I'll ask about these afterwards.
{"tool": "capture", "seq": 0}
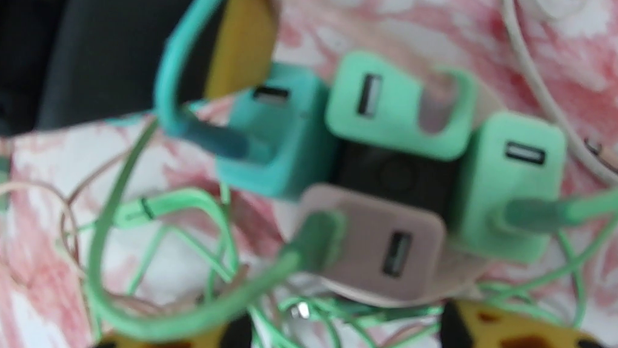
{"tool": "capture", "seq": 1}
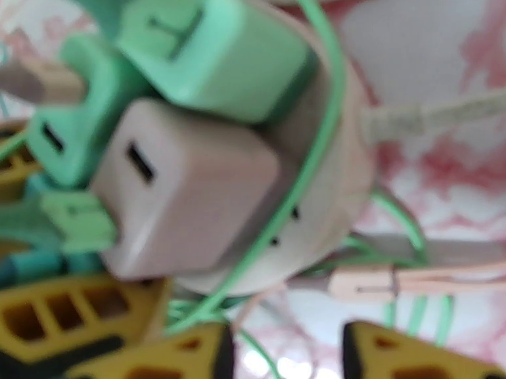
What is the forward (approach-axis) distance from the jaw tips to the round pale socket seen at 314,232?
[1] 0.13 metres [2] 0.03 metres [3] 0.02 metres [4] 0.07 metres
[2]
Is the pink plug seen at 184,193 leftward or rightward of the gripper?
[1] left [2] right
[1]
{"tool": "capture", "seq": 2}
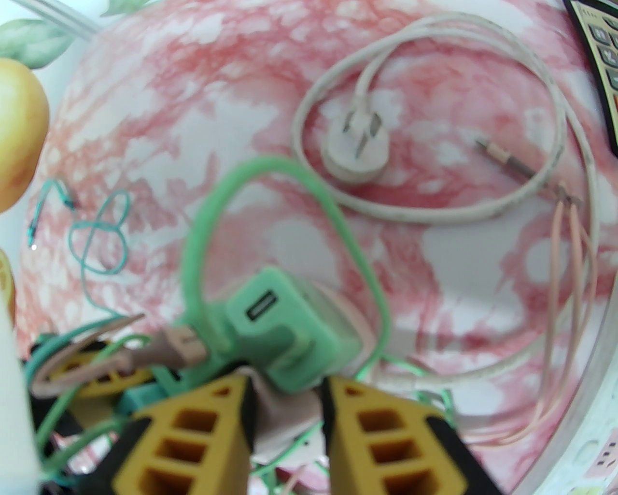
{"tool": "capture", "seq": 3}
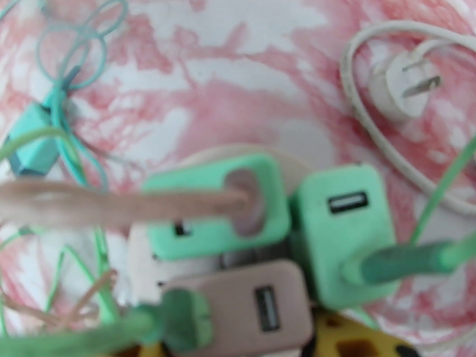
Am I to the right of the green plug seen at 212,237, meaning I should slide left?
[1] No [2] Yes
[2]
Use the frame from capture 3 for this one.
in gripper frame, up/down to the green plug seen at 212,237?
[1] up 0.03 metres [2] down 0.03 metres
[1]
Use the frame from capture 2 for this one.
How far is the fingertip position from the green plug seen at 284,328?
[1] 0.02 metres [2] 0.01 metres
[1]
